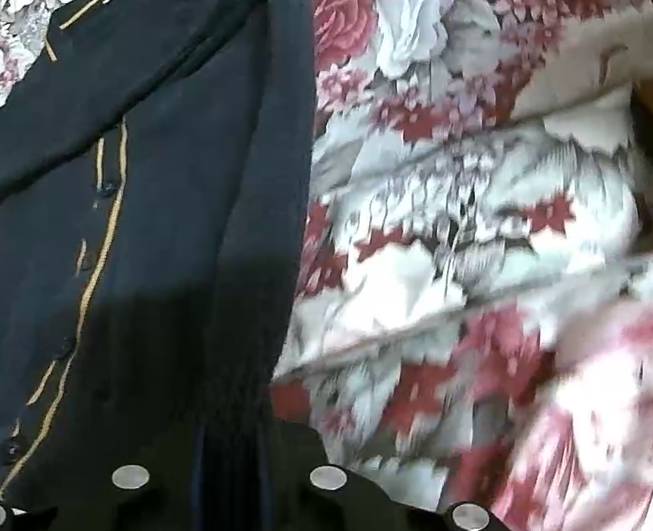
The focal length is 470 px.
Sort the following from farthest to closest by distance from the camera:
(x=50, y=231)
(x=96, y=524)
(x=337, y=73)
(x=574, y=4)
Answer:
(x=50, y=231) > (x=337, y=73) > (x=574, y=4) > (x=96, y=524)

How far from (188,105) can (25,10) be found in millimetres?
363

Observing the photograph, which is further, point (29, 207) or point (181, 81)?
point (29, 207)

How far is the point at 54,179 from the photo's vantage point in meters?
0.290

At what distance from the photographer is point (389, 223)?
17.3 centimetres

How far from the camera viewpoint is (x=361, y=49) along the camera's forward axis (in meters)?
0.211

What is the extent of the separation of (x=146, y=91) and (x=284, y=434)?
242 millimetres

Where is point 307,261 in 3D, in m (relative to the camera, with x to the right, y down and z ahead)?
(-0.008, -0.002, 0.189)

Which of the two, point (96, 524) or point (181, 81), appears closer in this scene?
point (96, 524)

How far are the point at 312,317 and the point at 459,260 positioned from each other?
0.059m

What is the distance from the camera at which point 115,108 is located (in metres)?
0.266

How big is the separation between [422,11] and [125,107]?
0.188 meters

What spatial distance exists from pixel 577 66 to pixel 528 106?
3.0 centimetres

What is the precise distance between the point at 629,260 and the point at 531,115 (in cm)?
6.6

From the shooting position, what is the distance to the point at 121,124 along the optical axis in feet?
0.875

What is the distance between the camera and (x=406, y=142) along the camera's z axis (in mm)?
182

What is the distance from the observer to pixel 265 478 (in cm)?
8.2

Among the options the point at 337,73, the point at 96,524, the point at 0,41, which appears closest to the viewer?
the point at 96,524

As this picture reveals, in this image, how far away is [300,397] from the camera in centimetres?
16.9

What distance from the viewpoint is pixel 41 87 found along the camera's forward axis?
1.086ft

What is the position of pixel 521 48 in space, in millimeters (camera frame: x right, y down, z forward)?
(85, -87, 167)

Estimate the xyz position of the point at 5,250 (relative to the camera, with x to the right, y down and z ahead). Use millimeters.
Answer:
(-235, -12, 286)

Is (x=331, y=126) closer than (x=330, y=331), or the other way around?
(x=330, y=331)
